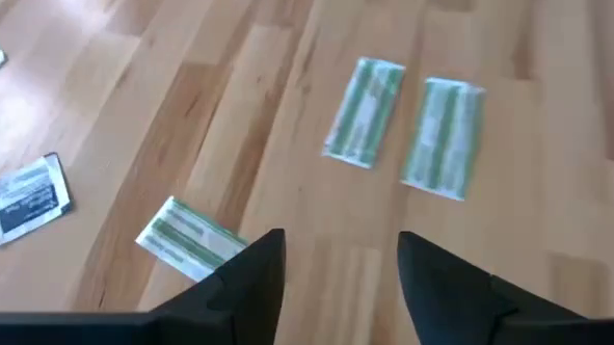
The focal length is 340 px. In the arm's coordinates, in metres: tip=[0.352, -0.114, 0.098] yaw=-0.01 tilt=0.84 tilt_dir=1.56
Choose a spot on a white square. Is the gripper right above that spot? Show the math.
White square: at (26, 197)
Where the gripper would land: (334, 301)
Error right in the picture ≈ -0.206 m
Error up in the picture ≈ 0.067 m
Picture right, in the arm's axes = (cos(yaw), sin(yaw)) = (cos(-0.01), sin(-0.01)) = (1.000, -0.010)
Picture up, in the arm's axes = (-sin(yaw), cos(yaw)) = (0.010, 1.000)
Move = error right · picture right + error up · picture up = -0.206 · (1.000, -0.010) + 0.067 · (0.010, 1.000) = (-0.205, 0.069) m
Target = tip + move = (0.352, -0.114) + (-0.205, 0.069) = (0.147, -0.045) m
Distance to move = √((-0.205)² + 0.069²) = 0.216 m
Lined up (within 0.02 m)? 0.216 ≥ 0.02, so no
